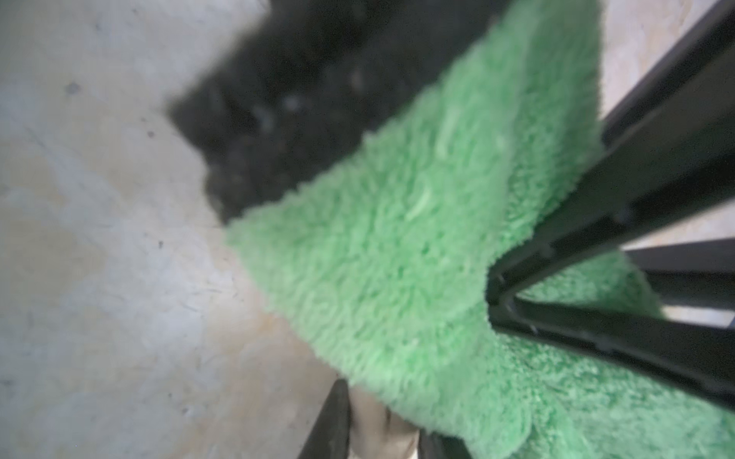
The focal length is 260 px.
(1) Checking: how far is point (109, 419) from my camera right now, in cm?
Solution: Its depth is about 7.3 centimetres.
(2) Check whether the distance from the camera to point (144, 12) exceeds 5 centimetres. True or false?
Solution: True
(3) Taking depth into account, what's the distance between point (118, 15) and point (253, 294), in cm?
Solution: Around 8.3 centimetres.
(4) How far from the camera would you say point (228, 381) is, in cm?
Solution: Somewhere near 8.2 centimetres.
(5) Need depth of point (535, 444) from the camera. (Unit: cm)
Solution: 7.2 centimetres or so.
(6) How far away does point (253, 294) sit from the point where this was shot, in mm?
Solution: Close to 85 millimetres.
